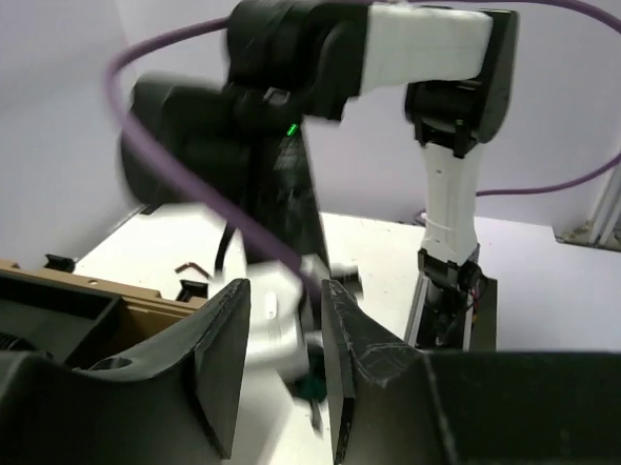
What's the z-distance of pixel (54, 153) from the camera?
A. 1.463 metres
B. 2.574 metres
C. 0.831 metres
C
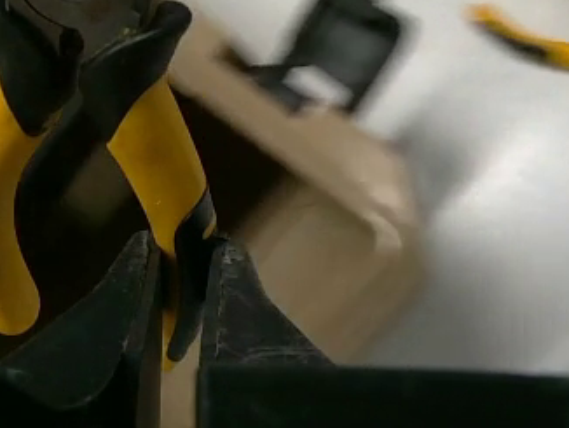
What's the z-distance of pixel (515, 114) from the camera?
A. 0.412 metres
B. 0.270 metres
A
